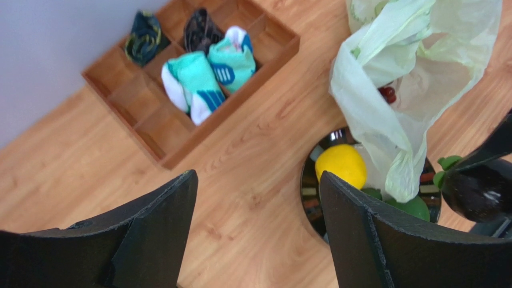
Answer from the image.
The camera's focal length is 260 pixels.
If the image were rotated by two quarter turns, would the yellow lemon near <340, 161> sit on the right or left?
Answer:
left
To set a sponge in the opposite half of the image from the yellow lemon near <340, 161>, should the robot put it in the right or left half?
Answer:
left
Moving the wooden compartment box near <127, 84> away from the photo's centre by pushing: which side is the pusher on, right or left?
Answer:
right
